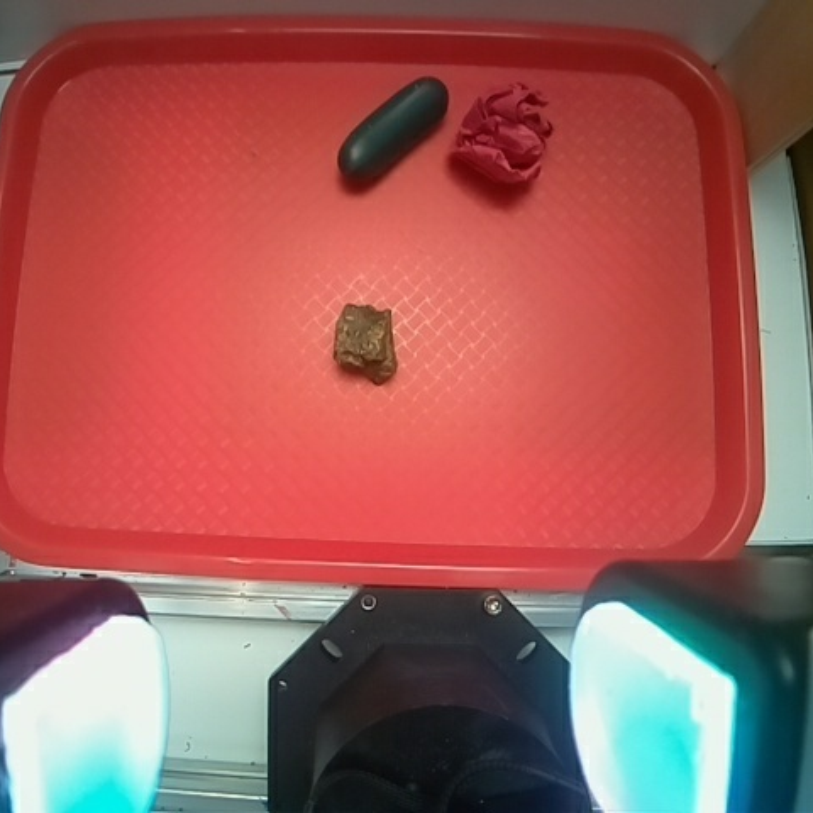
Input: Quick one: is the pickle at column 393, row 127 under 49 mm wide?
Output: yes
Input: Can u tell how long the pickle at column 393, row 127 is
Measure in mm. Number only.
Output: 74
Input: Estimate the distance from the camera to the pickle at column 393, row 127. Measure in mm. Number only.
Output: 295
